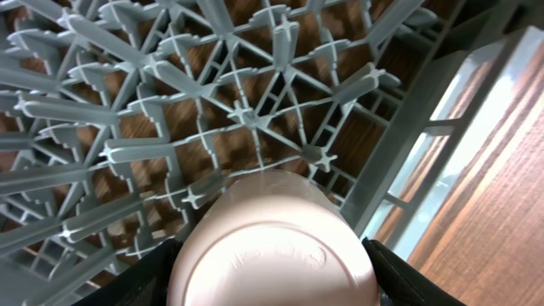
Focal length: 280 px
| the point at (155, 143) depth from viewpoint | 0.206 meters. |
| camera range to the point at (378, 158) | 0.213 meters. |
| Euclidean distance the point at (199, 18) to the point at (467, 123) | 0.199 meters. |
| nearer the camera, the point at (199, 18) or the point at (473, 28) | The point at (473, 28). |
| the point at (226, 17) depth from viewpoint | 0.191 meters. |
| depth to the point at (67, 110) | 0.175 meters. |
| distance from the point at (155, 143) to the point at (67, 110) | 0.057 meters. |
